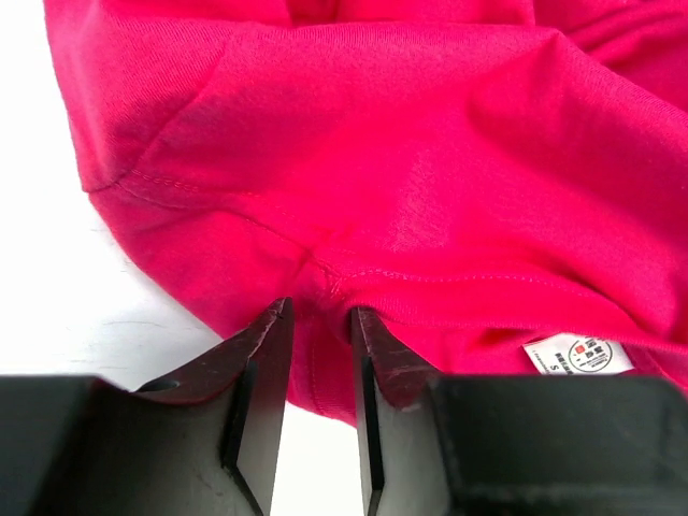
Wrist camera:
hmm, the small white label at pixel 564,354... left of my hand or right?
right
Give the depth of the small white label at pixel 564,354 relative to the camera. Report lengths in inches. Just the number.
6.5
